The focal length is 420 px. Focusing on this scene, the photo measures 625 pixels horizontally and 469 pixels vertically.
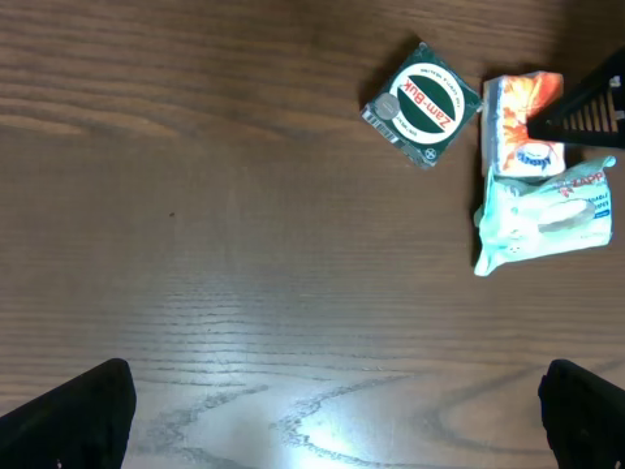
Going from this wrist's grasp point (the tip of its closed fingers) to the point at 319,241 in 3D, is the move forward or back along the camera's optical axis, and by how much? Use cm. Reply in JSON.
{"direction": "forward", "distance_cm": 22.1}

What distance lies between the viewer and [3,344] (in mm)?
298

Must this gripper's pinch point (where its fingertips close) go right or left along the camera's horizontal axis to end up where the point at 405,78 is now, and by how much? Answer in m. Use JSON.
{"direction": "right", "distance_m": 0.061}

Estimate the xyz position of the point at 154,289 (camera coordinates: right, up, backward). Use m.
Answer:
(-0.112, -0.039, -0.306)

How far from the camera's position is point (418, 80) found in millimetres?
291

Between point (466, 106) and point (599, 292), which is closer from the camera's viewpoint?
point (466, 106)

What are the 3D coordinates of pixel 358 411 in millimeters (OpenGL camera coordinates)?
(36, -137, -327)

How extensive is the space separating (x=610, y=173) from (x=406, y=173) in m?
0.177

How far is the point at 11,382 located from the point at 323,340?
0.219m

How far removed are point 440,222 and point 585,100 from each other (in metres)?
0.125

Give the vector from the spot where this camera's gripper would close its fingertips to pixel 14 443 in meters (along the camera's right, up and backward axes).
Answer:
(-0.050, 0.001, 0.027)

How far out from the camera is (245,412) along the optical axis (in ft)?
1.043

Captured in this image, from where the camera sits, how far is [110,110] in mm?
296

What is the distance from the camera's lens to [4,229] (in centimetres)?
29.4

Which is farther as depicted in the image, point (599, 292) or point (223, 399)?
point (599, 292)

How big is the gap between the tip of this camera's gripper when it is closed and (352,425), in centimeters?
26.0

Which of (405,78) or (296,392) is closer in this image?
(405,78)

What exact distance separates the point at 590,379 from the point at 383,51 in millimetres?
286

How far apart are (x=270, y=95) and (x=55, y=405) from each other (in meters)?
0.264

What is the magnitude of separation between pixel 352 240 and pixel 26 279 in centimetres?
22.8

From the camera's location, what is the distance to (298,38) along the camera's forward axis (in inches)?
12.04

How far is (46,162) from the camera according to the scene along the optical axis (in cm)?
29.4

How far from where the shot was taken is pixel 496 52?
321mm

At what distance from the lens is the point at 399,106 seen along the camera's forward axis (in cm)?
29.1

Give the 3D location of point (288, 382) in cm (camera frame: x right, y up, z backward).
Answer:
(-1.8, -11.1, -32.0)
